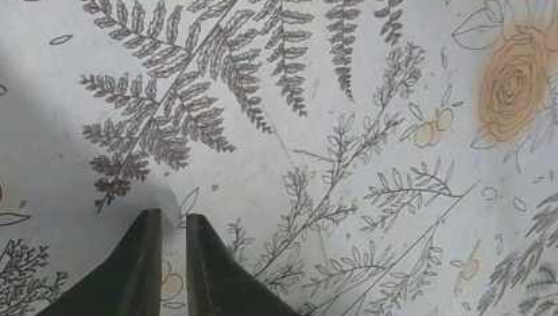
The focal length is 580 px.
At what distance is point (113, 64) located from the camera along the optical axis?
0.130m

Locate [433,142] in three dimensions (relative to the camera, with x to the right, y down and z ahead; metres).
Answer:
(0.052, -0.005, 0.212)

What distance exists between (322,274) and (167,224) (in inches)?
2.63

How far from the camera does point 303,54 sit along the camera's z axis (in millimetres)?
164

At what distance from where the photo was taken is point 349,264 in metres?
0.206

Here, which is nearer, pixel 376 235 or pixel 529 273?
pixel 376 235

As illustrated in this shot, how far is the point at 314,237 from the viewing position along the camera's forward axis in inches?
7.50

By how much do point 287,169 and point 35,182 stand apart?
7.5 centimetres

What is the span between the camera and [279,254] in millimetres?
183

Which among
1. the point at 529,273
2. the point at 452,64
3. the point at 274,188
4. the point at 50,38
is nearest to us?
the point at 50,38

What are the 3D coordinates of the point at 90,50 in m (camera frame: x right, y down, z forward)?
(-0.042, -0.024, 0.125)

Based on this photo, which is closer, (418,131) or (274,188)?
(274,188)

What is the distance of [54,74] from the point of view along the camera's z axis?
12.2cm

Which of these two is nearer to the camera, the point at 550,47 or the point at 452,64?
the point at 452,64

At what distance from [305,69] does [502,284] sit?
0.162 metres

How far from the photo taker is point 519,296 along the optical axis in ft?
0.948

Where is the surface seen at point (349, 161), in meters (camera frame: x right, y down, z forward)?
(0.021, 0.001, 0.189)

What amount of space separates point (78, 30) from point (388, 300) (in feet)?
0.514

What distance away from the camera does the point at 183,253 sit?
160mm

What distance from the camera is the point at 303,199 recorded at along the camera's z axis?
0.182 meters

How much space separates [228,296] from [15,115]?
6.5 centimetres

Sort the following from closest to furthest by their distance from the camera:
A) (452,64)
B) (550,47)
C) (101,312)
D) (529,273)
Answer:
(101,312)
(452,64)
(550,47)
(529,273)

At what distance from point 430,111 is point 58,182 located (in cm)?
12.8
